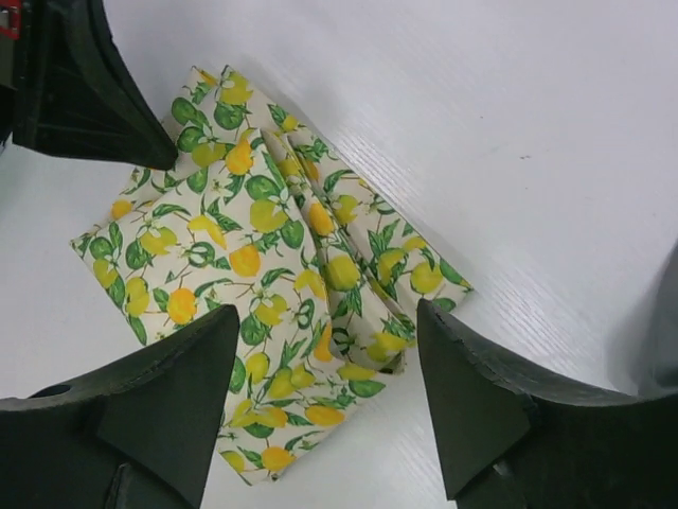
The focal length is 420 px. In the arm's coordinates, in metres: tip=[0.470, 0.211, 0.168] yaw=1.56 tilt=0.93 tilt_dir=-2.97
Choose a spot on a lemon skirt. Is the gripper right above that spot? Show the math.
Lemon skirt: pixel (260, 223)
Spot straight below the gripper: (372, 296)
Offset right in the image: about -0.073 m
Offset up in the image: about 0.046 m
Image right, in the arm's axes = (cos(yaw), sin(yaw)) = (cos(1.56), sin(1.56)) = (0.011, 1.000)
Image up, in the arm's axes = (-sin(yaw), cos(yaw)) = (-1.000, 0.011)
Move = offset right * image right + offset up * image up = -0.073 * (0.011, 1.000) + 0.046 * (-1.000, 0.011) = (-0.047, -0.072) m
Target = tip + move = (0.470, 0.211) + (-0.047, -0.072) = (0.423, 0.139) m
Length of the move = sqrt((-0.047)^2 + (-0.072)^2) = 0.086 m
Lined up (within 0.02 m)? 0.086 >= 0.02, so no
